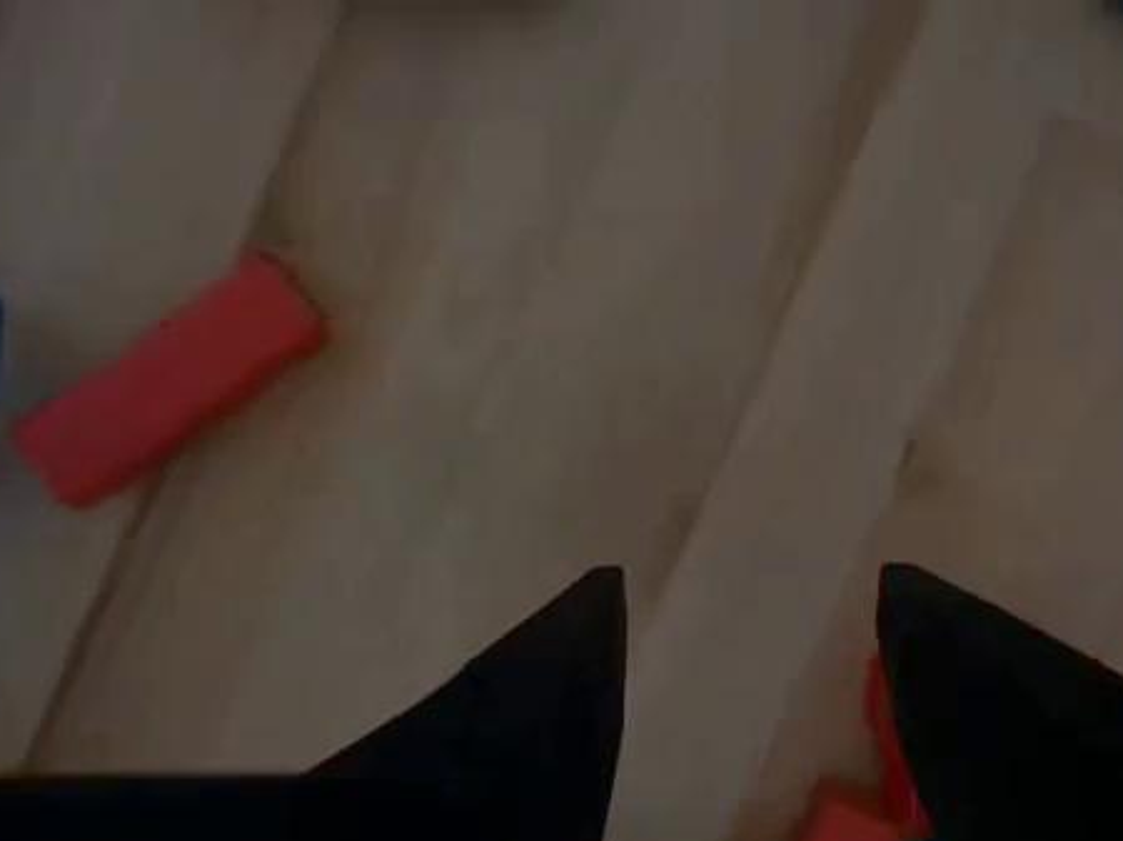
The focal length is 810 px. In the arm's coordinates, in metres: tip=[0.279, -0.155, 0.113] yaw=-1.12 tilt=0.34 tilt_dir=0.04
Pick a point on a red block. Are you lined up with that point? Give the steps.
Red block: at (165, 410)
Going straight down, the gripper lands at: (665, 509)
Offset right in the picture: about -0.124 m
Offset up in the picture: about 0.029 m
Picture right, in the arm's axes = (cos(yaw), sin(yaw)) = (cos(-1.12), sin(-1.12)) = (0.436, -0.900)
Picture up, in the arm's axes = (-sin(yaw), cos(yaw)) = (0.900, 0.436)
Move = offset right * picture right + offset up * picture up = -0.124 * (0.436, -0.900) + 0.029 * (0.900, 0.436) = (-0.028, 0.124) m
Target = tip + move = (0.279, -0.155) + (-0.028, 0.124) = (0.251, -0.031) m
Distance to move = sqrt((-0.028)^2 + 0.124^2) = 0.127 m
Lined up (within 0.02 m)? 0.127 >= 0.02, so no
